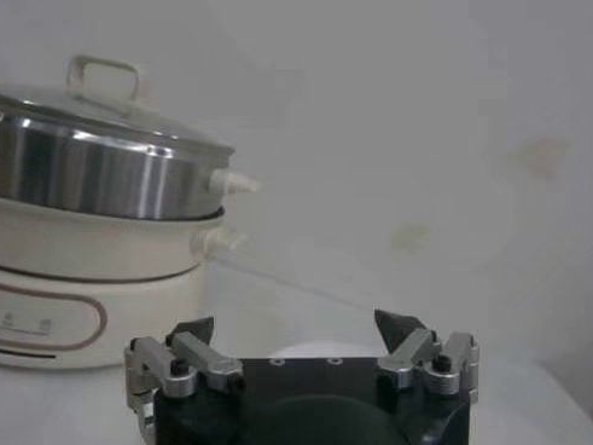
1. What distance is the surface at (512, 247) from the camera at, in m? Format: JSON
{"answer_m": 0.659}
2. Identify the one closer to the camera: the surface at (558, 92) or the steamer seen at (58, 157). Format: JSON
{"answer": "steamer seen at (58, 157)"}
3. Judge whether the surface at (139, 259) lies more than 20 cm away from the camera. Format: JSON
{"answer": true}
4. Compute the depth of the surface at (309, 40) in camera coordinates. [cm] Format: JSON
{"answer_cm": 67.0}
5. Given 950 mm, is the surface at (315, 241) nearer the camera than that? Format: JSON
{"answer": true}
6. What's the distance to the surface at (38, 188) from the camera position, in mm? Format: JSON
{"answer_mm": 291}
